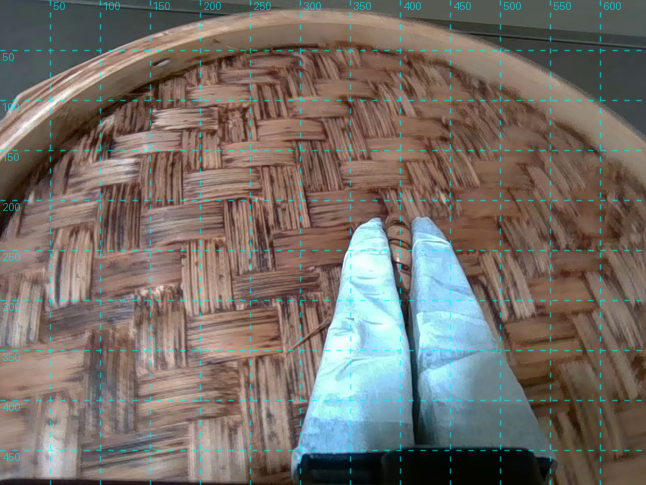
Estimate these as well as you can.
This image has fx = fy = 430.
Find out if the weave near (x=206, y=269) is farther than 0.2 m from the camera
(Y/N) N
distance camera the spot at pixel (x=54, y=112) It's 0.158 m away.
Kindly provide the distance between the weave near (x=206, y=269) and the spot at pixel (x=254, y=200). Roughly 0.029 m.
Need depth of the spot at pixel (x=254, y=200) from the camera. 0.152 m or so.
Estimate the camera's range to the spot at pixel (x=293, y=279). Somewhere near 0.138 m.
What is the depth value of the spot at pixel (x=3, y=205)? It's 0.147 m away.
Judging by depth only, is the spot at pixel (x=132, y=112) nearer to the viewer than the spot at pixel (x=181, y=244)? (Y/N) N
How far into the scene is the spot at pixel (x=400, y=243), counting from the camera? The camera is 0.140 m from the spot at pixel (x=400, y=243).
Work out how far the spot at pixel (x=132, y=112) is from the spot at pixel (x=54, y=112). About 0.025 m apart.
